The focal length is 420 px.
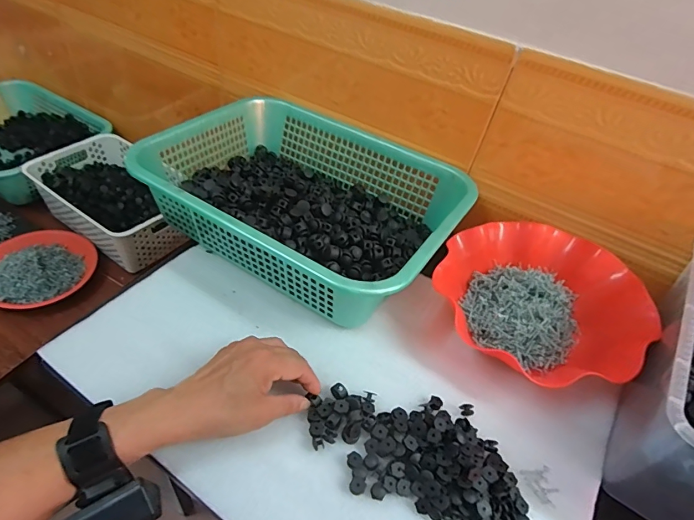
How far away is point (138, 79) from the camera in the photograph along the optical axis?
3.629ft

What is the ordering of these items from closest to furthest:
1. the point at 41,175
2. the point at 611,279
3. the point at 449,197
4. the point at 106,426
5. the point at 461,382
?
1. the point at 106,426
2. the point at 461,382
3. the point at 611,279
4. the point at 449,197
5. the point at 41,175

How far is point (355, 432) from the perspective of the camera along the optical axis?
391mm

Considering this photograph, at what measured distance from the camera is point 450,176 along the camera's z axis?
0.607 meters

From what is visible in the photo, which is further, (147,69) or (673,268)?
(147,69)

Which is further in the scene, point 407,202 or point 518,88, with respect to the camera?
point 407,202

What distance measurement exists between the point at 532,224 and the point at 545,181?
0.178ft

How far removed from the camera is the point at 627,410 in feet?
1.510

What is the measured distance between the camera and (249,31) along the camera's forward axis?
2.235ft

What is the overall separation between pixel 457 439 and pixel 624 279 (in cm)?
28.7

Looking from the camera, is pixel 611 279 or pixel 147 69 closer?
pixel 611 279

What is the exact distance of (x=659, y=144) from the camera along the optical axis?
1.606 feet

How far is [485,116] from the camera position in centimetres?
56.5

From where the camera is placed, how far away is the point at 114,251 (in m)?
0.754

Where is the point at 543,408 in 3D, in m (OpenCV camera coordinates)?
(0.204, 0.158, 0.452)

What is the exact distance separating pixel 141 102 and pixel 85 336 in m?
0.919

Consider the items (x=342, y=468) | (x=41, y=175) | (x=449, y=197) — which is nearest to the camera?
(x=342, y=468)

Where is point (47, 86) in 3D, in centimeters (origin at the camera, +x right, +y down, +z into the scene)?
(-79.3, -45.5, 109.7)

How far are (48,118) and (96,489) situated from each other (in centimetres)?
103.5

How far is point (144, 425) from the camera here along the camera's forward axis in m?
0.316

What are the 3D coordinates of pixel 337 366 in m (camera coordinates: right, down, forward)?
(-0.012, 0.116, 0.449)

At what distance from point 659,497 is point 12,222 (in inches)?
42.79

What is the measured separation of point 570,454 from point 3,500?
0.483m
